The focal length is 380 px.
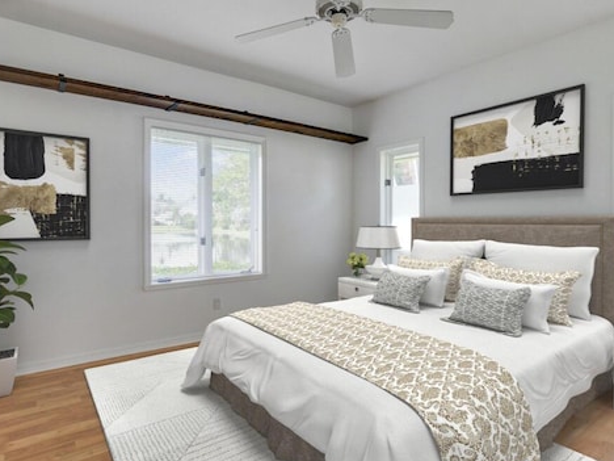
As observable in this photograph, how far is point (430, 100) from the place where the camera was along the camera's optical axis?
13.7 ft

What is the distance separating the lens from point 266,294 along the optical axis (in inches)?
175

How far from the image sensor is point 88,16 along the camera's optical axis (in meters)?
2.87

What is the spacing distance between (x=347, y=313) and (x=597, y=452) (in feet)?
5.13

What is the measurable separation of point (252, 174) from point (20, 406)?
2.91 metres

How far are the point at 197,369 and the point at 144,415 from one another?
42 centimetres

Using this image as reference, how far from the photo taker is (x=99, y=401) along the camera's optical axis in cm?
263

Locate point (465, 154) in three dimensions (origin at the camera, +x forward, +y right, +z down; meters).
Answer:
(3.86, 1.58, -0.77)

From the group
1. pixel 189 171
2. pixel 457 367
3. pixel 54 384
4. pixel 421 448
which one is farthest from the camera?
pixel 189 171

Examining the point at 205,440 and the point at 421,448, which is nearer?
the point at 421,448

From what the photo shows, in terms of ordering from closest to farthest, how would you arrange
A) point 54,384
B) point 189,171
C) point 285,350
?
point 285,350 → point 54,384 → point 189,171

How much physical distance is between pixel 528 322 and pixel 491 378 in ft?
3.23

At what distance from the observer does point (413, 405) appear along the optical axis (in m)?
1.45

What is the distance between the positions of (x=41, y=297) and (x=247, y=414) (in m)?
2.06

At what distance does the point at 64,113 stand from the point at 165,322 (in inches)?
81.9

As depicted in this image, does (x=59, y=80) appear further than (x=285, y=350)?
Yes

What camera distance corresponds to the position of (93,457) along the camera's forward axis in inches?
80.6

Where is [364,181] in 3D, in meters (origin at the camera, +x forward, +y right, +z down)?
(5.06, 0.75, -0.64)

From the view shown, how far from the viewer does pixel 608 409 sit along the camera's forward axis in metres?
2.61

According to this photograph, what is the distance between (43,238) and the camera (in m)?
3.10

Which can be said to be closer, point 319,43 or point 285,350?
point 285,350

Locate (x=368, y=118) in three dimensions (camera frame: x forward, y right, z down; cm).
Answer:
(498, 79, -145)

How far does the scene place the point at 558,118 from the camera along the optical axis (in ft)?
10.5
